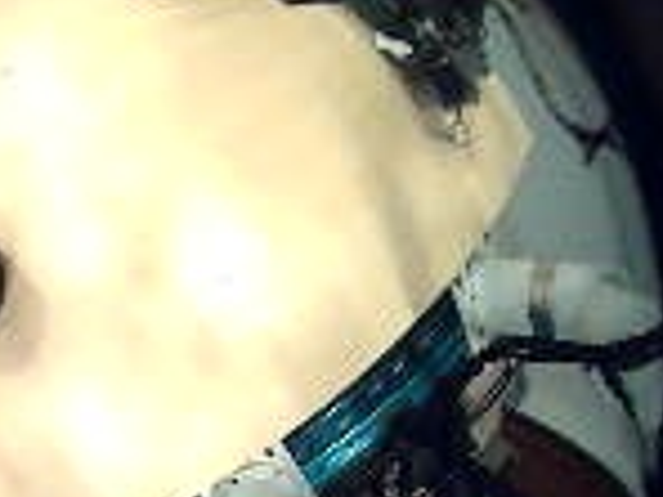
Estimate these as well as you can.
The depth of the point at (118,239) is 0.29 m.
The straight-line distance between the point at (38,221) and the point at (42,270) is 0.05 m.
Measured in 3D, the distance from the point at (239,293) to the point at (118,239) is 0.13 m.
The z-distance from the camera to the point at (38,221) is 0.25 m.
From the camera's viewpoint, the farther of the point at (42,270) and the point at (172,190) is the point at (172,190).
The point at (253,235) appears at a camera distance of 0.36 m.
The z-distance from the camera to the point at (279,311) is 0.36 m.
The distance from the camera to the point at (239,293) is 0.34 m.
